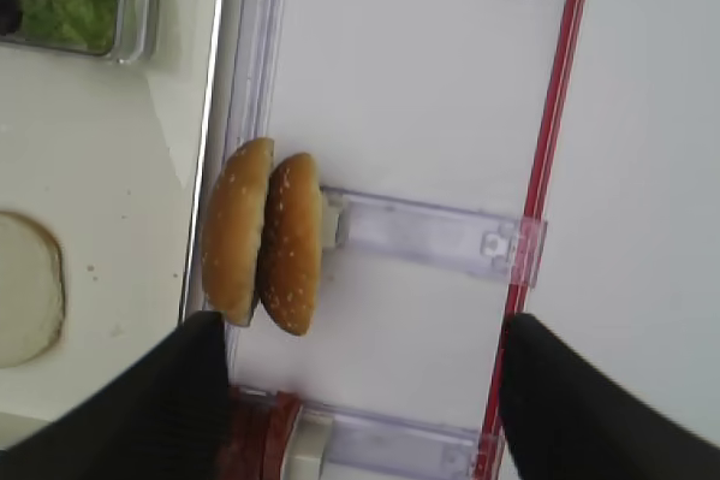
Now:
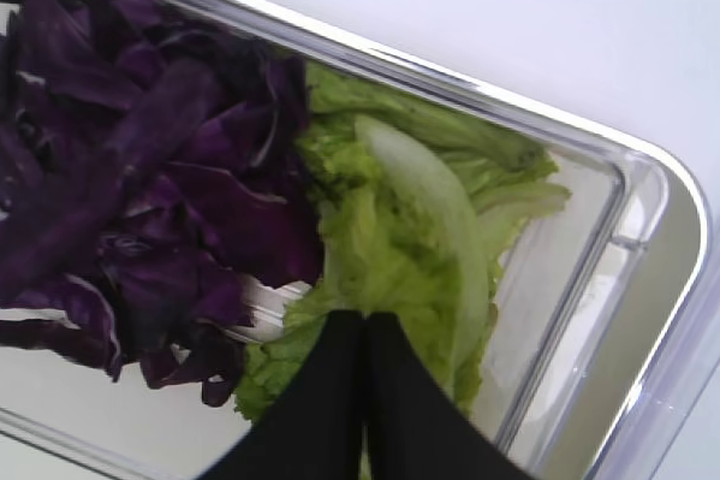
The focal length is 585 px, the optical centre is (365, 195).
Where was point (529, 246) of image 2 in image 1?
out of view
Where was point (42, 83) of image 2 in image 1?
out of view
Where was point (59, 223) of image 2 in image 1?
out of view
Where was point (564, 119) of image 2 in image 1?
out of view
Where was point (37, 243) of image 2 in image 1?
out of view
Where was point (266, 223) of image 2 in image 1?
out of view
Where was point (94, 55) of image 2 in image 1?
out of view
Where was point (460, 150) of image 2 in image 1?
out of view
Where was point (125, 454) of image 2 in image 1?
out of view
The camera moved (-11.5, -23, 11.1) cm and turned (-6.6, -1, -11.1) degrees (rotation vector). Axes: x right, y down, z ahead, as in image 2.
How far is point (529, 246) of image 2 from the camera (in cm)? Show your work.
Same point in image 1: out of view, so can't triangulate
Depth by eye ~ 19.2 cm
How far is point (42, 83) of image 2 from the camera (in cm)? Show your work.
Same point in image 1: out of view, so can't triangulate
Depth by eye ~ 16.3 cm
